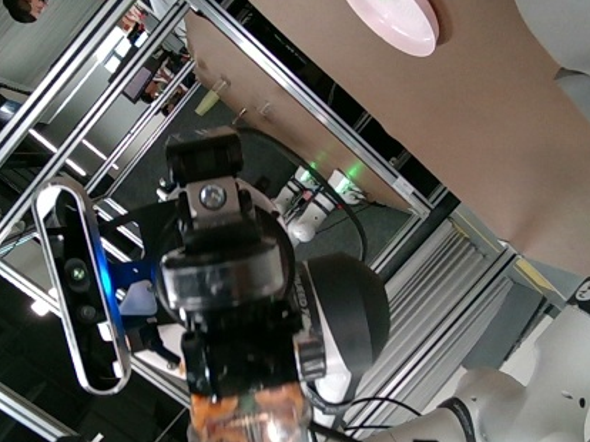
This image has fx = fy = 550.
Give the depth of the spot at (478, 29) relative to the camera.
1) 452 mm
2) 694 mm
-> 2)
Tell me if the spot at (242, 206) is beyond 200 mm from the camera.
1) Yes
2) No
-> 1)
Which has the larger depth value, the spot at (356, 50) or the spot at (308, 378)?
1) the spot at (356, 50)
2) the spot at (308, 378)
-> 1)
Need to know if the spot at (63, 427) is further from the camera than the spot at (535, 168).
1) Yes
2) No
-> 1)
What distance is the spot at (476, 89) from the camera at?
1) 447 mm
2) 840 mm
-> 2)
